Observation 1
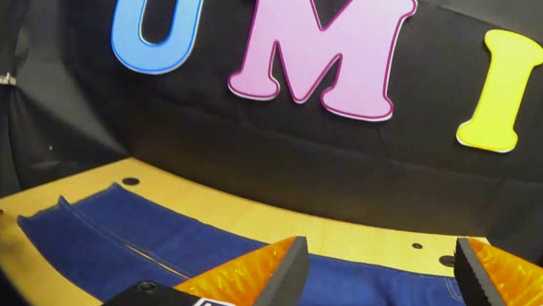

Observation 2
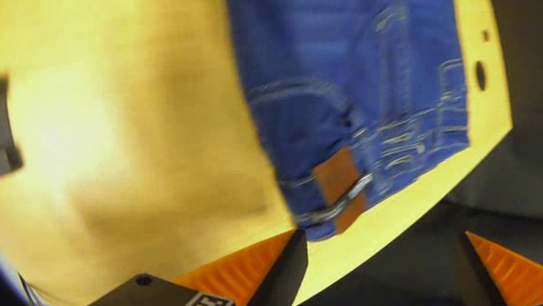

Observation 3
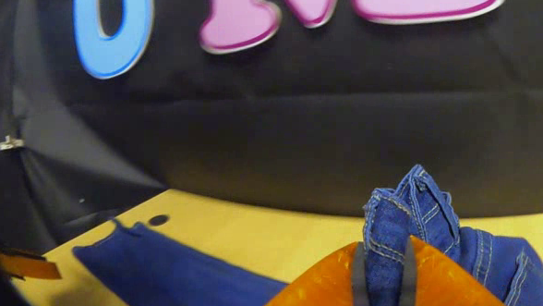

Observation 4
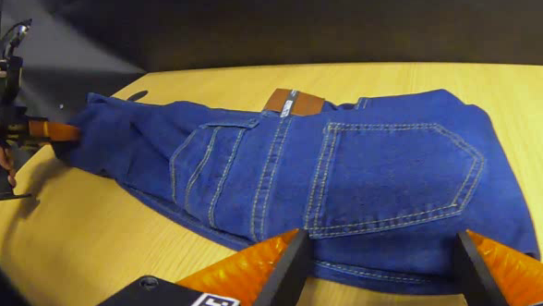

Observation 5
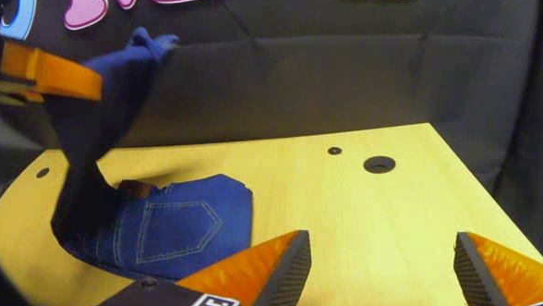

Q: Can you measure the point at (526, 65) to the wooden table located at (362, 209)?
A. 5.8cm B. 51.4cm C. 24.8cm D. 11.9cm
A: B.
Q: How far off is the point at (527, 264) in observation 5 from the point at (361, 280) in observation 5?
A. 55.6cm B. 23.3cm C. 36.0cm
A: B.
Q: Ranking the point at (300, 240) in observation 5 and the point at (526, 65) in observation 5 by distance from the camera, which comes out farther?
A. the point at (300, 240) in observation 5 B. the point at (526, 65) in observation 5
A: B.
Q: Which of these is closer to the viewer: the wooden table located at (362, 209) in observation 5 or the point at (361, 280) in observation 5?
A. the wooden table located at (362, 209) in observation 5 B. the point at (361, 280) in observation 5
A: B.
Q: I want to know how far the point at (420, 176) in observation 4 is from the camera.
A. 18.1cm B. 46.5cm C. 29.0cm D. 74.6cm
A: A.
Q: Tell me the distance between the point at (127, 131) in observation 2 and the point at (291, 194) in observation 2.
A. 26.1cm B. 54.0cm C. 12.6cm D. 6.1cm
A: C.
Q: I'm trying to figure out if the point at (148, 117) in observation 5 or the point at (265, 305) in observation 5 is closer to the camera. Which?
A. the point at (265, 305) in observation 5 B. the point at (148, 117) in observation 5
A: A.
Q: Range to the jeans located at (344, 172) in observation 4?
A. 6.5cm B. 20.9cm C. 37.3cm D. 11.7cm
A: B.
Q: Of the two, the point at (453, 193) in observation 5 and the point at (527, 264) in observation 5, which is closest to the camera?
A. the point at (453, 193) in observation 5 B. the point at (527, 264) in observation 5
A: B.
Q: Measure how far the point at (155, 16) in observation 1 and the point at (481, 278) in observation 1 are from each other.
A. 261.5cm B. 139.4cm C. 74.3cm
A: C.
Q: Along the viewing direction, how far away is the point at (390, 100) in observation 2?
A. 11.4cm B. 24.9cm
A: B.
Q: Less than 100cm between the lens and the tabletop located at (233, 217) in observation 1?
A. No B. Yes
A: B.
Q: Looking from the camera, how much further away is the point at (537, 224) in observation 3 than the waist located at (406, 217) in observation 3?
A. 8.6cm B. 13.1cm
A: B.
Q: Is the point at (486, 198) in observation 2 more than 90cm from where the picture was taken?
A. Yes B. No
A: B.
